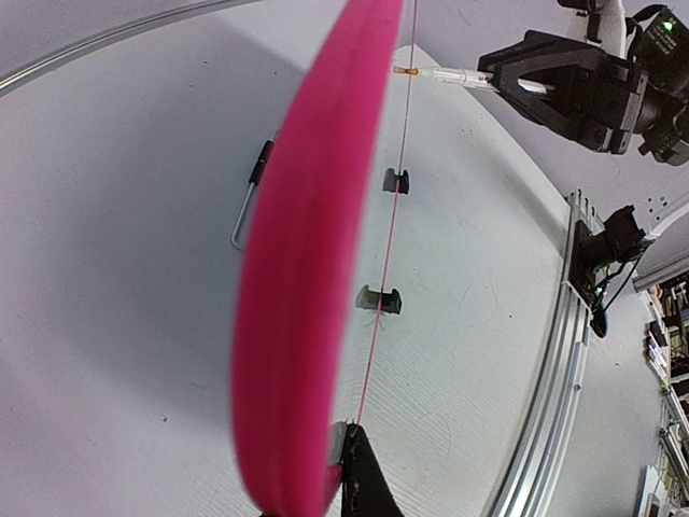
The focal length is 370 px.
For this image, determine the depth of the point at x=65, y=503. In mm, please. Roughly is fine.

170 mm.

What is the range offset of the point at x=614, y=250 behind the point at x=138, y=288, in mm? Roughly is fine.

253 mm.

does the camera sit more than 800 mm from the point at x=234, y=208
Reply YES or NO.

NO.

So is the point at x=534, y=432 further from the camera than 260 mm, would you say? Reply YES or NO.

YES.

